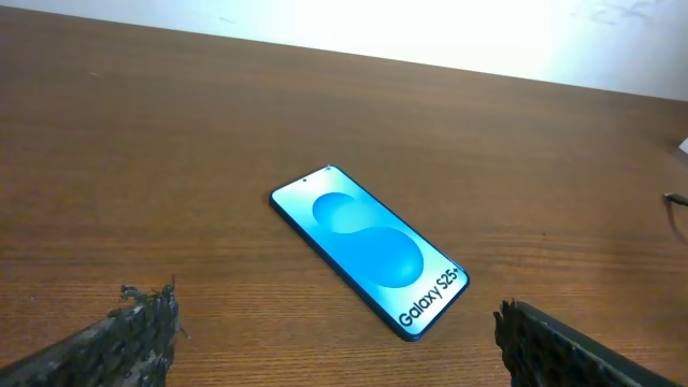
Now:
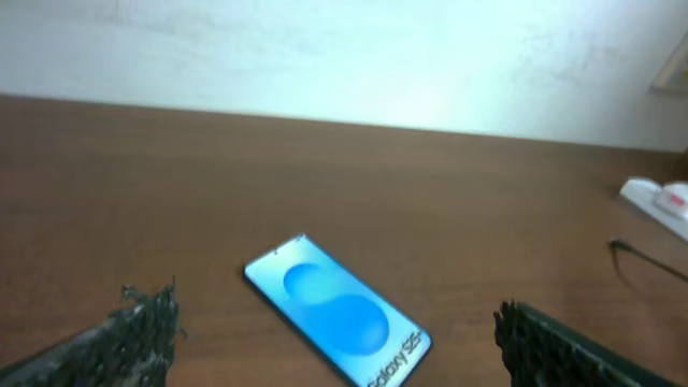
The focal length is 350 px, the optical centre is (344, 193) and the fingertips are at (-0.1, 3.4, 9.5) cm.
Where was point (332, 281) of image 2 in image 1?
[364, 212]
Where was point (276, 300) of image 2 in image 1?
[304, 227]
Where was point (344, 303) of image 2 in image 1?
[376, 235]
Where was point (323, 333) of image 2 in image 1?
[352, 263]
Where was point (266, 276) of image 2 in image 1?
[294, 203]
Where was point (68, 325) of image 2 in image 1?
[94, 236]
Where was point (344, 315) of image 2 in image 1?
[376, 247]
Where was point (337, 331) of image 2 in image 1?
[368, 262]
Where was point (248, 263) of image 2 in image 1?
[276, 189]
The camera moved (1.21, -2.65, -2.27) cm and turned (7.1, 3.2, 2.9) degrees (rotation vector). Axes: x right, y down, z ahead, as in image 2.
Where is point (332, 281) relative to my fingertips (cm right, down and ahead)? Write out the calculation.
Match in image 1: (364, 212)
Lens distortion: small
With the camera's turn undone = (364, 212) rotated by (-7.1, -3.2, -2.9) degrees = (347, 255)
Disparity in y = 255 - 281 = -26 px
Pixels from centre = 255 - 193 = 62 px
Depth = (focal length * move down - pixels from centre * move ahead) / disparity = (350 * (-2.65) - 62 * (-2.27)) / (-26) = (-927.5 - (-140.74)) / (-26) = -786.76 / (-26) = 30.3 cm
Right of the camera = (x - centre x) * depth / focal length = (332 - 344) * 30.3 / 350 = -1.0 cm
Down from the camera = (y - centre y) * depth / focal length = (281 - 193) * 30.3 / 350 = 7.6 cm
From the fingertips = (right, down, depth) - fingertips = (-1.0, 7.6, 30.3) - (-0.1, 3.4, 9.5) = (-0.9, 4.2, 20.8) cm
Is that point where the fingertips would close? no
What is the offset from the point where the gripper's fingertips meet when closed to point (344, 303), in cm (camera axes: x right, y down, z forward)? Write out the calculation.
Match in image 1: (376, 235)
Lens distortion: small
With the camera's turn undone = (376, 235) rotated by (-7.1, -3.2, -2.9) degrees = (360, 278)
Disparity in y = 278 - 303 = -25 px
Pixels from centre = 278 - 193 = 85 px
Depth = (focal length * move down - pixels from centre * move ahead) / disparity = (350 * (-2.65) - 85 * (-2.27)) / (-25) = (-927.5 - (-192.95)) / (-25) = -734.55 / (-25) = 29.4 cm
Right of the camera = (x - centre x) * depth / focal length = (344 - 344) * 29.4 / 350 = 0.0 cm
Down from the camera = (y - centre y) * depth / focal length = (303 - 193) * 29.4 / 350 = 9.2 cm
From the fingertips = (right, down, depth) - fingertips = (0.0, 9.2, 29.4) - (-0.1, 3.4, 9.5) = (0.1, 5.8, 19.9) cm
Is that point where the fingertips would close? no
